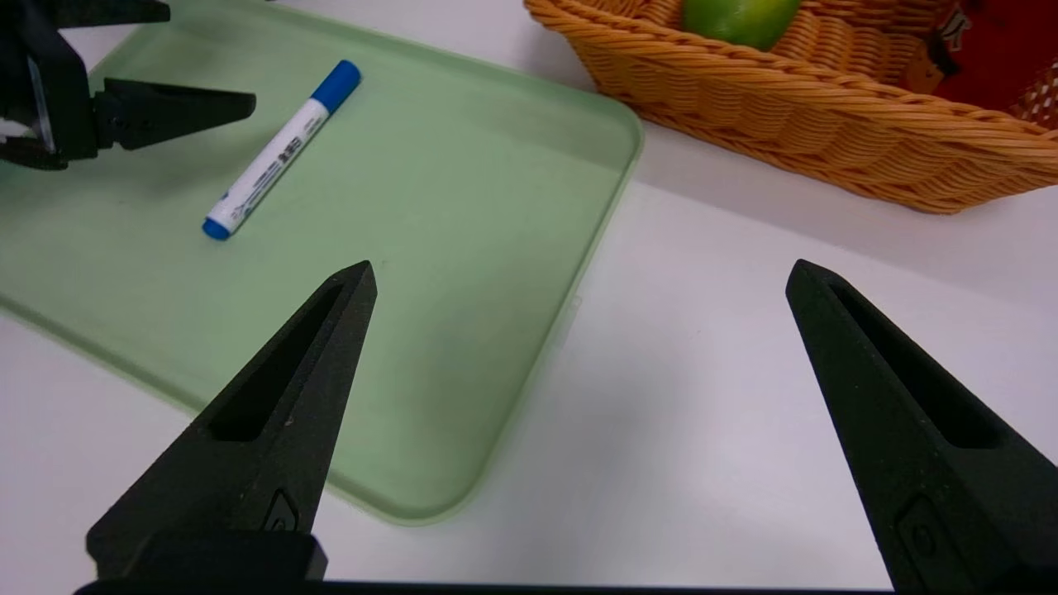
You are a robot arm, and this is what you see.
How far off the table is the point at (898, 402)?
Its height is 17.9 centimetres.
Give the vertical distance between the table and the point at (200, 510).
It's 19.7 centimetres up.
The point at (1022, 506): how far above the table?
Its height is 18.9 centimetres.
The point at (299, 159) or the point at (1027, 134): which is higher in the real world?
The point at (1027, 134) is higher.
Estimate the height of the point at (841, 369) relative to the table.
Its height is 16.5 centimetres.
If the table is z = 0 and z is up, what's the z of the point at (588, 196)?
Its height is 0.0 centimetres.
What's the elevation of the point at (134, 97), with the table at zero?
It's 9.4 centimetres up.
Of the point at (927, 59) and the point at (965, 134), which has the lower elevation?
The point at (927, 59) is lower.
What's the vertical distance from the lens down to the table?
The camera is at 26.1 centimetres.
